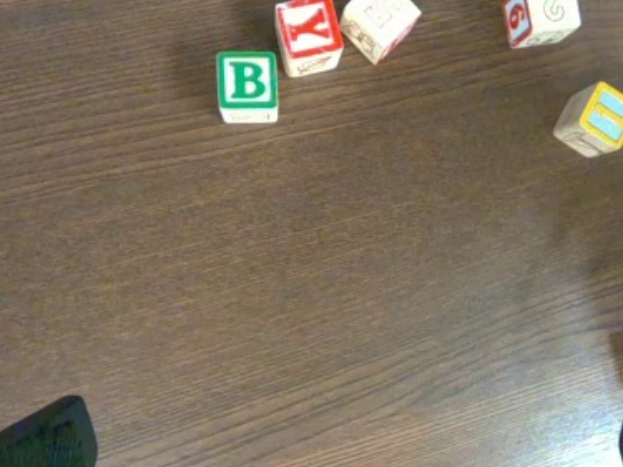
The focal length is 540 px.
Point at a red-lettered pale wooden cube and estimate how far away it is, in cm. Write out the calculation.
Position in the image: (306, 22)
Edge pixels: (280, 41), (340, 28)
Span in pixels = sqrt((340 - 280)^2 + (41 - 28)^2) = 61 px
Actual span: about 3.2 cm
Depth = focal length * actual span / span in pixels = 540 * 3.2 / 61 = 28.3 cm
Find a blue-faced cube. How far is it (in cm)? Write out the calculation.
Position in the image: (598, 117)
Edge pixels: (577, 149), (617, 90)
Span in pixels = sqrt((617 - 577)^2 + (149 - 90)^2) = 71 px
Actual span: about 3.9 cm
Depth = focal length * actual span / span in pixels = 540 * 3.9 / 71 = 29.7 cm
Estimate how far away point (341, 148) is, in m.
0.312
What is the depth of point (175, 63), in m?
0.300
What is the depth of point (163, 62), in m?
0.299
